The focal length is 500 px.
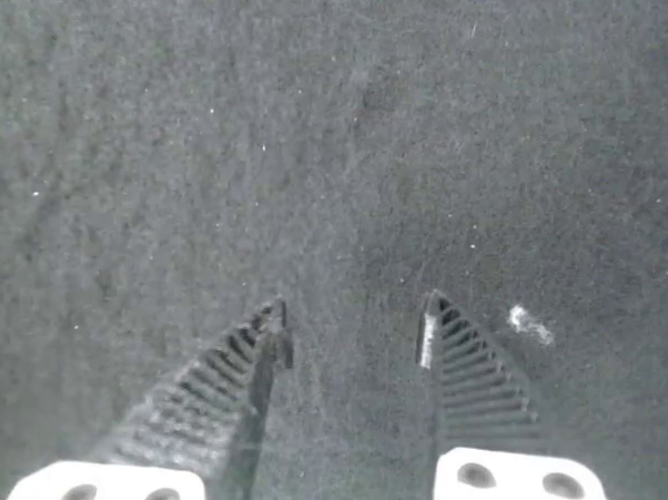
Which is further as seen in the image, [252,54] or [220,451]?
[252,54]

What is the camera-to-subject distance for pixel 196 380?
0.326 ft

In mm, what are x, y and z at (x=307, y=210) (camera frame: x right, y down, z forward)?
(-8, -12, 148)

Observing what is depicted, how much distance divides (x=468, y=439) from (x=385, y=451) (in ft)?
0.231

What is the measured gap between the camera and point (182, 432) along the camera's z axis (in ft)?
0.286

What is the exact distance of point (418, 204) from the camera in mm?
145

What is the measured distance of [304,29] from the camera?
145 millimetres

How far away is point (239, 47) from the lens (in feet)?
0.482

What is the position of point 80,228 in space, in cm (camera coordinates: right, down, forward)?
(-7.7, -0.6, 15.4)

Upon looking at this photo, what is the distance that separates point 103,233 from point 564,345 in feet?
0.458

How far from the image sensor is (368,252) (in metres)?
0.147

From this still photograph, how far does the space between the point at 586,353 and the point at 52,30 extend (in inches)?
7.19

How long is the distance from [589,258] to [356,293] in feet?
0.218

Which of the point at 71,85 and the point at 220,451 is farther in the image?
the point at 71,85

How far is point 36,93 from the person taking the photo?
152 millimetres

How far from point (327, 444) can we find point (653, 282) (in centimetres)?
10.4

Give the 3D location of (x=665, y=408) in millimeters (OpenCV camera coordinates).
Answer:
(94, 45, 143)

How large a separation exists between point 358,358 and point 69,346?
0.089m

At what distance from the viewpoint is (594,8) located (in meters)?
0.139

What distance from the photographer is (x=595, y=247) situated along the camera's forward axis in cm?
14.3

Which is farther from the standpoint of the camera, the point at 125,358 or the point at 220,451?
the point at 125,358
